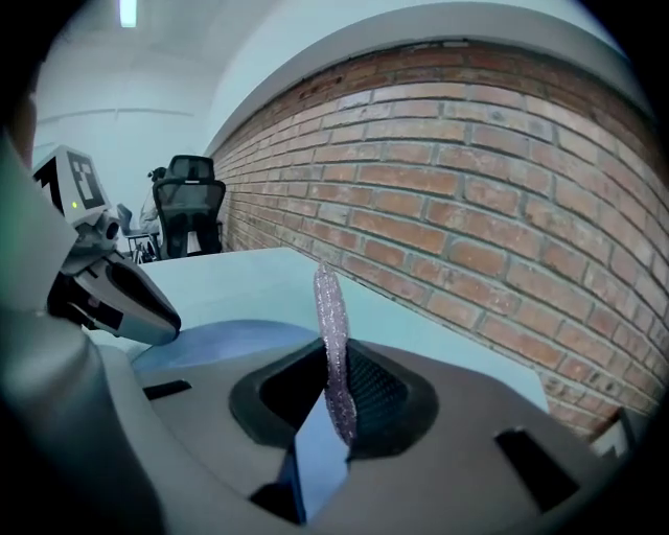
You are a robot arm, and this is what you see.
**What is the distance between the camera and the scrubber at pixel x=331, y=313, in cm?**
10.7 cm

**If you measured straight from the scrubber at pixel x=331, y=313 to the surface at x=296, y=227 with a ruler, what would you get, in cm?**
49.3 cm

**Check whether the surface at x=461, y=269 lies at a greater depth than the surface at x=277, y=265. Return a boolean.**
False

**If I'm looking through this camera, how far away is the surface at x=394, y=228, in cm?**
33.4 cm

**Figure out whether the surface at x=336, y=204 or the surface at x=296, y=227 is nearer the camera.**
The surface at x=336, y=204

